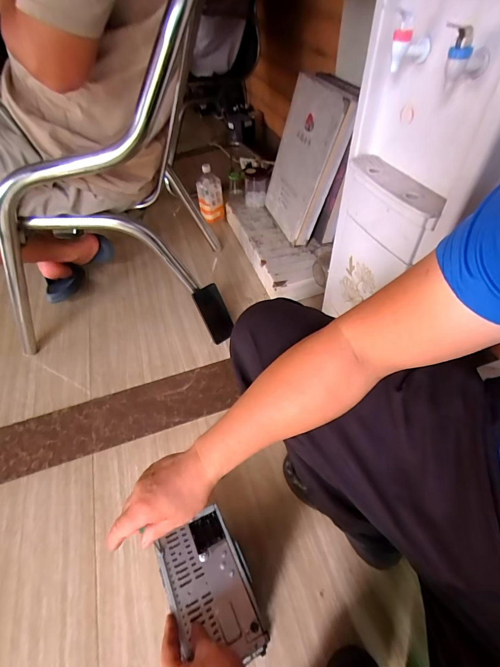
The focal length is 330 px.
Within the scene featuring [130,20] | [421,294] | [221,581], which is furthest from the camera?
[130,20]

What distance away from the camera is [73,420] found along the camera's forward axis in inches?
33.27

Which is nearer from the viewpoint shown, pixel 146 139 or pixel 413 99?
pixel 413 99

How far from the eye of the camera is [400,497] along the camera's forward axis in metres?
0.377

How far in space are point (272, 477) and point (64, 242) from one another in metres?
0.849

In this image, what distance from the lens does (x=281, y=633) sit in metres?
0.564

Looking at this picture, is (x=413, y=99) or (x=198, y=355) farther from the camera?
(x=198, y=355)

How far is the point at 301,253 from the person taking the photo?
1145 millimetres

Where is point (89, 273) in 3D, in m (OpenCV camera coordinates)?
(-0.597, -0.221, 1.235)

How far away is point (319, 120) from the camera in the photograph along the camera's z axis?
0.973m

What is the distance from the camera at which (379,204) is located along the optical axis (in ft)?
1.989

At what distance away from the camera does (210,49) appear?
132.5 centimetres

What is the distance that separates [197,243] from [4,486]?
1017 mm

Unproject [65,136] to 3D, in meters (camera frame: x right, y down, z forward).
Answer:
(-0.350, -0.372, 0.631)

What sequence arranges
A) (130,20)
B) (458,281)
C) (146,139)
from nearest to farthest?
(458,281) → (130,20) → (146,139)

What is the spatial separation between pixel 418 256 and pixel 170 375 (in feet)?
2.191

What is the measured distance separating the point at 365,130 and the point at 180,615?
33.14 inches

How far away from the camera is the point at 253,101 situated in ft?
6.587

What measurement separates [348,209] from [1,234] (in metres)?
0.724

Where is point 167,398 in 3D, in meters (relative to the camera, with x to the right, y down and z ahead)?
(-0.218, 0.172, 0.876)

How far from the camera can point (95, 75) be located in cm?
56.8

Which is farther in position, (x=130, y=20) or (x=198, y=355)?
(x=198, y=355)

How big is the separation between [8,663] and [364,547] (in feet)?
2.071
